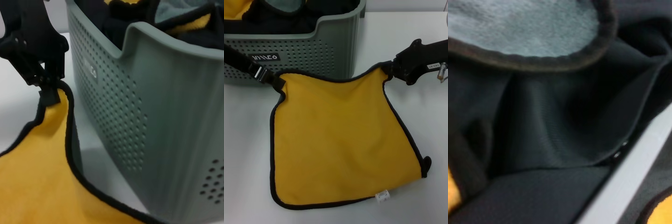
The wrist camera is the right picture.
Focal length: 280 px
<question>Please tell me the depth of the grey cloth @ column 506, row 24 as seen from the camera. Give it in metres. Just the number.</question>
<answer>0.127</answer>
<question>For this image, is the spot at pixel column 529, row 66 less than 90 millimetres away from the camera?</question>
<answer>no</answer>
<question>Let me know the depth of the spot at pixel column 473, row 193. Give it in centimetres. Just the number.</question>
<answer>9.0</answer>
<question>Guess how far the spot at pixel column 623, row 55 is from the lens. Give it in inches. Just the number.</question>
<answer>6.1</answer>
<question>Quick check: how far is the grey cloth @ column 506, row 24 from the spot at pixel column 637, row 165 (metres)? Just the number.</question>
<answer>0.084</answer>
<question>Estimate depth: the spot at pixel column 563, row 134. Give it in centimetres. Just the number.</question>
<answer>12.7</answer>
